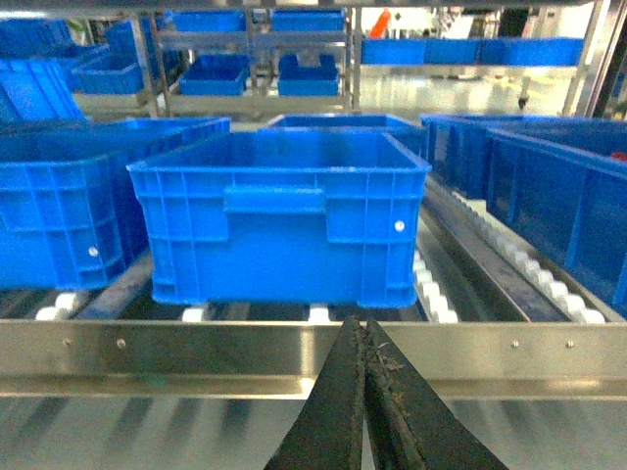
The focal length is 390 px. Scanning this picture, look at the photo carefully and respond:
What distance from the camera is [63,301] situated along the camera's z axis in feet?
1.59

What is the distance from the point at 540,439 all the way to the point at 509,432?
0.162 feet

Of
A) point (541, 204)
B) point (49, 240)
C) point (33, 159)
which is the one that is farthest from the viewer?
point (33, 159)

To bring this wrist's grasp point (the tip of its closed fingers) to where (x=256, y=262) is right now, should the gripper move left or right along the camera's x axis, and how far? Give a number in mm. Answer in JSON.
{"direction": "left", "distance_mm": 78}

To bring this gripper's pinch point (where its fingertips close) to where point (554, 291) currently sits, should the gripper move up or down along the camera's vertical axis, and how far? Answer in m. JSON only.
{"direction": "down", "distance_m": 0.041}

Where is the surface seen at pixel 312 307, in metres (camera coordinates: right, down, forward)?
(-0.008, 0.076, 0.459)

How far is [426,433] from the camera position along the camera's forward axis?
63mm

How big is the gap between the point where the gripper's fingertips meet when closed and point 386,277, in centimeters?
34.0

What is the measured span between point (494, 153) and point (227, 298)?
60.5 centimetres

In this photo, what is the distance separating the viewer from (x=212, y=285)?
17.76 inches

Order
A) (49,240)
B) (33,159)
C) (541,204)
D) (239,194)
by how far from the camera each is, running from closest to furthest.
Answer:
1. (239,194)
2. (49,240)
3. (541,204)
4. (33,159)

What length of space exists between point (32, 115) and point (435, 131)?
1.05m

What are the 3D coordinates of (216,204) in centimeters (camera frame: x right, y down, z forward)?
(-10.7, -4.1, 41.0)

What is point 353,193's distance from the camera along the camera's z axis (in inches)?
15.79

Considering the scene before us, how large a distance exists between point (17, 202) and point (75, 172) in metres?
0.08

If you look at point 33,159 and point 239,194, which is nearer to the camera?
point 239,194

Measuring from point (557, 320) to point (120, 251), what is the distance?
53.0 cm

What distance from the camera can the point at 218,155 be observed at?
707 mm

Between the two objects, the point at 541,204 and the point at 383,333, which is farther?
the point at 541,204

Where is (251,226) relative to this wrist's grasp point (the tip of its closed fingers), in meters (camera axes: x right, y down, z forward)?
(-0.081, -0.041, 0.318)

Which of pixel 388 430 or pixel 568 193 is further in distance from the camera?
pixel 568 193

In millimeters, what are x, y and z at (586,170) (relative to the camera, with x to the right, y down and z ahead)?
(339, -92, 490)

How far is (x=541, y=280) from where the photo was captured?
1.813ft

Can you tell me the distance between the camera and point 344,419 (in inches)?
2.58

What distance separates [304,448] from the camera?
60 mm

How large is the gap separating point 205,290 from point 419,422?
416 mm

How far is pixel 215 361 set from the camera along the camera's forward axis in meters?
0.41
